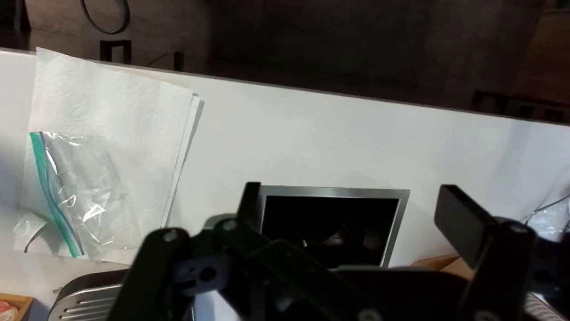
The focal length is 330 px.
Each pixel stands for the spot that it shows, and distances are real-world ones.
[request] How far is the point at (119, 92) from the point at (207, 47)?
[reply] About 83.9cm
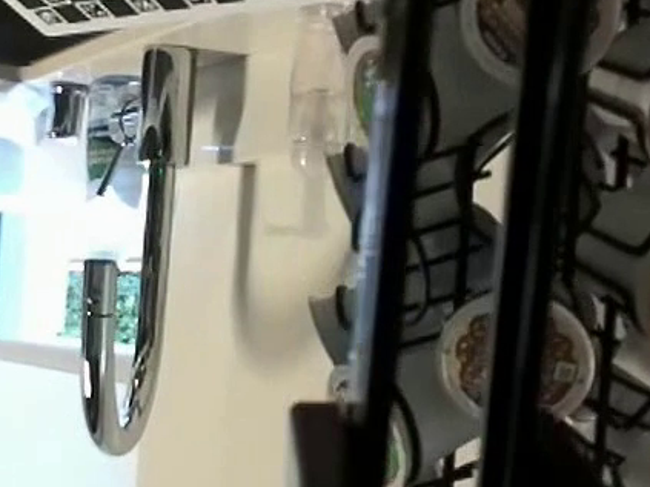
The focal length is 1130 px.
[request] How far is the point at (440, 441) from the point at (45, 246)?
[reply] About 160.0cm
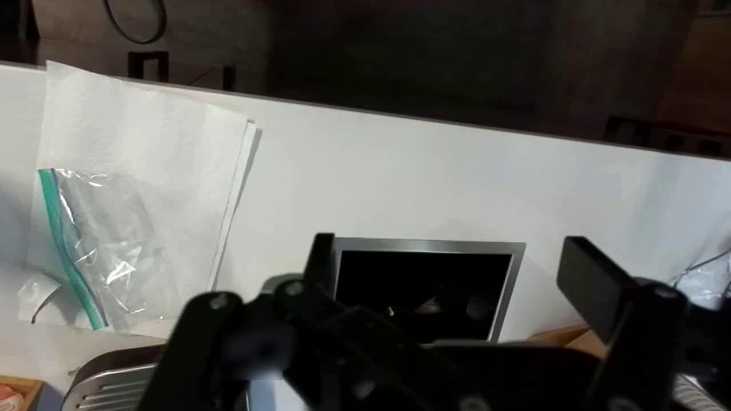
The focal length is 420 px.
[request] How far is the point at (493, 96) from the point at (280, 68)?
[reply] About 68.6cm
